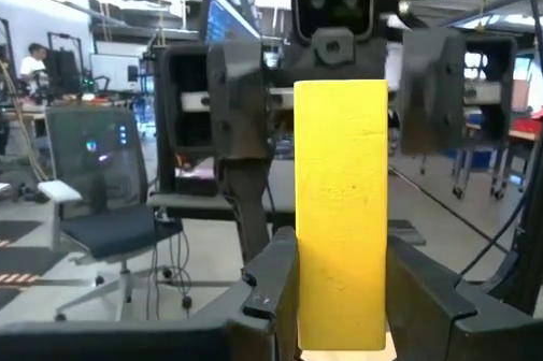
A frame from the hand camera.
1. Tell me the width of the yellow block located at (x=340, y=106) in the real world.
0.024 m
2. distance camera the yellow block located at (x=340, y=106)
0.090 m
3. How much length does the yellow block located at (x=340, y=106) have?
0.073 m
